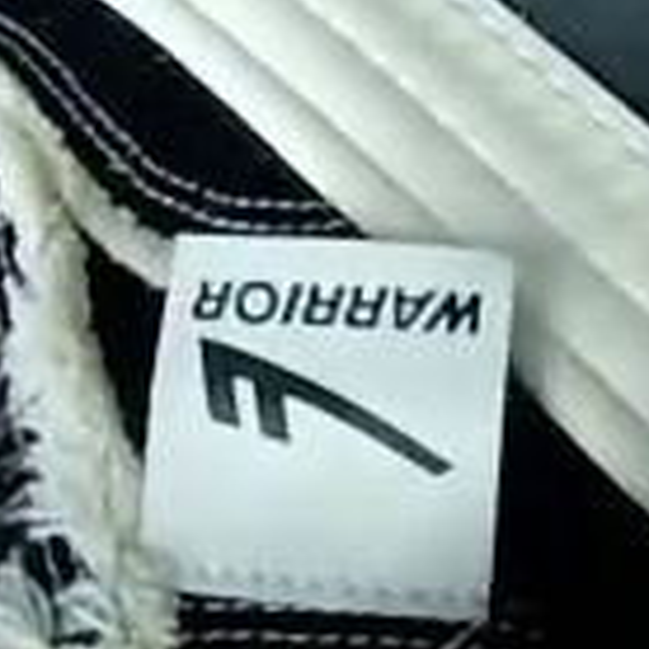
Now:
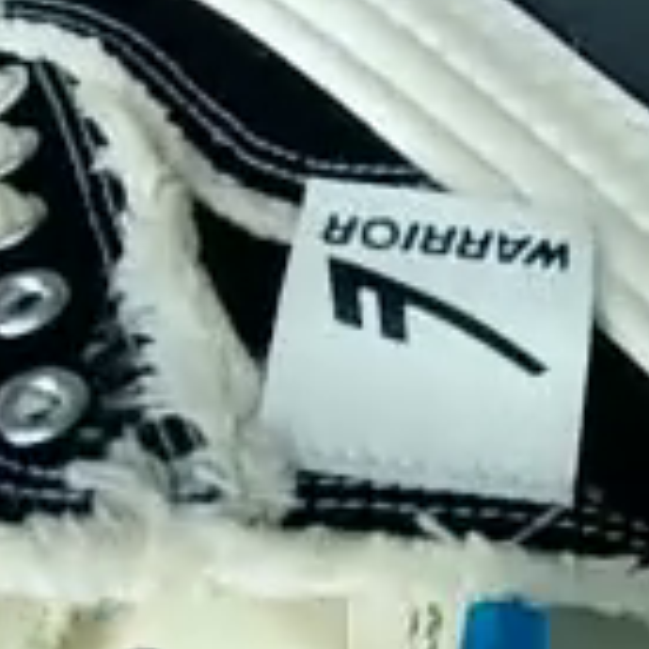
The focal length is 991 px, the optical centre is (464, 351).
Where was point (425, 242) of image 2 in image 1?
[309, 309]
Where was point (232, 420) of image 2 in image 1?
[113, 542]
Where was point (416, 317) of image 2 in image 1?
[297, 410]
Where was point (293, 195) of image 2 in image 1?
[197, 231]
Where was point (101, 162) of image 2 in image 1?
out of view
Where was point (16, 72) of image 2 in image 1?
out of view
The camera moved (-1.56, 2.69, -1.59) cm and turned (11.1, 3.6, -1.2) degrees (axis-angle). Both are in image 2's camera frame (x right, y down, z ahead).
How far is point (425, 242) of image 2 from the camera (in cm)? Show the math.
Same point in image 1: (309, 309)
Lens distortion: small
Corrected for the turn = (309, 309) rotated by (-11.1, -3.6, 1.2) degrees = (241, 499)
Shift in y = 499 − 242 = 257 px
Pixels from centre = 499 − 351 = 148 px
Depth = (focal length × move down − pixels from centre × move ahead) ÷ shift = (991 × 2.69 − 148 × (-1.59)) ÷ 257 = (2665.79 − (-235.32)) ÷ 257 = 2901.11 ÷ 257 = 11.3 cm
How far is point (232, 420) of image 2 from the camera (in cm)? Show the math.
Same point in image 1: (113, 542)
Lens distortion: too large to triangulate
Depth ≈ 10.3 cm
